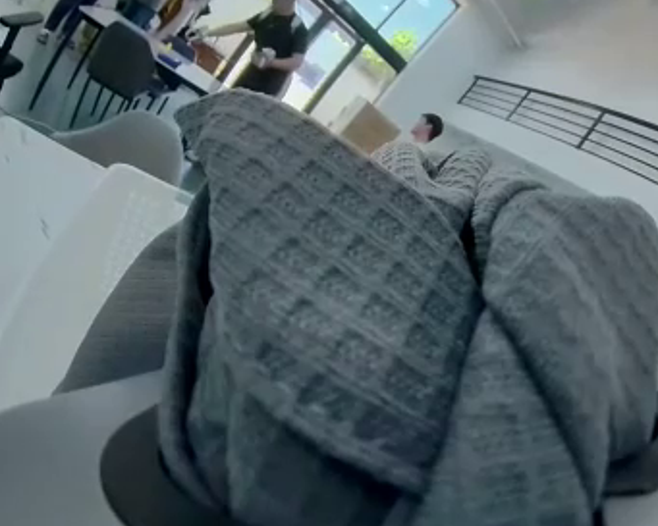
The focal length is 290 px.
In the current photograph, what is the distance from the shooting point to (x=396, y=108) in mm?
4943

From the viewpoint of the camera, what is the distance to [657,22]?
1592 mm

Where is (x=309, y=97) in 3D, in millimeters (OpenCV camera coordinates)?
(-480, -2913, 4802)

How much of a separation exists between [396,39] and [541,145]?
11.131 feet

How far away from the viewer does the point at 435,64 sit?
4.524 metres

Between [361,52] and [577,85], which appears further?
[361,52]

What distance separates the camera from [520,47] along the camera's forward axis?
158.67 inches

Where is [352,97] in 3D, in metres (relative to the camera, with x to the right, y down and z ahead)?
(0.294, -3.060, 4.910)

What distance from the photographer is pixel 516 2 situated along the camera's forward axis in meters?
3.506

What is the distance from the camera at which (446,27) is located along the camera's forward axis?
411.3cm

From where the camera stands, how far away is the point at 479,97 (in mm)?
4631

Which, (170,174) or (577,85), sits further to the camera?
(577,85)

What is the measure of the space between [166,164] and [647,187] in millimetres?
4356

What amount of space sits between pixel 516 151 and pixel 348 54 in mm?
3447

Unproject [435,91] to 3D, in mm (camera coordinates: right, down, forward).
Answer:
(1955, -3405, 4843)

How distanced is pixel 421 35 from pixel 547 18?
2.836 meters

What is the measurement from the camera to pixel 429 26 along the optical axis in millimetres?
4256

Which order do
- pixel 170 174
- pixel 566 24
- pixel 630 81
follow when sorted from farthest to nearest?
1. pixel 566 24
2. pixel 630 81
3. pixel 170 174

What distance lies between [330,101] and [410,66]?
1.653 m

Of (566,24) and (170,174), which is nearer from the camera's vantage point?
(170,174)

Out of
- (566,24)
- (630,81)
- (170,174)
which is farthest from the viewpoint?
(566,24)

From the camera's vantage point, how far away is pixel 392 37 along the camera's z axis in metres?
4.347

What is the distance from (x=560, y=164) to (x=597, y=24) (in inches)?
124.99
